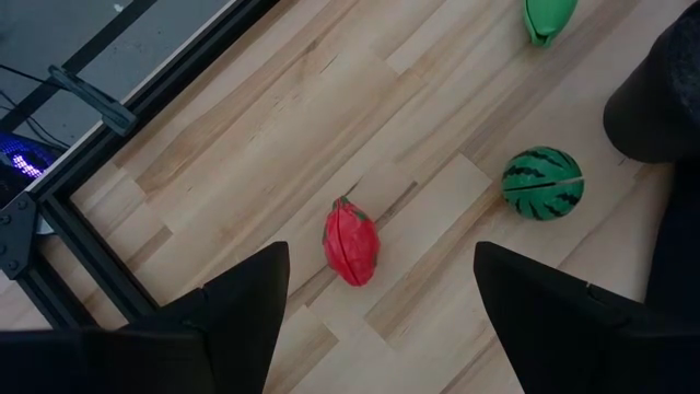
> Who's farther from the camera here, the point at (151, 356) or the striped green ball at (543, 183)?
The striped green ball at (543, 183).
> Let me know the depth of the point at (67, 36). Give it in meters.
About 1.360m.
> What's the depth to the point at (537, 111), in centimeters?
About 34.4cm.
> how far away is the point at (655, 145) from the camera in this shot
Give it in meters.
About 0.297m.
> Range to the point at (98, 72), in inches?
About 52.2in.
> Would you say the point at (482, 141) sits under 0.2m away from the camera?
No.
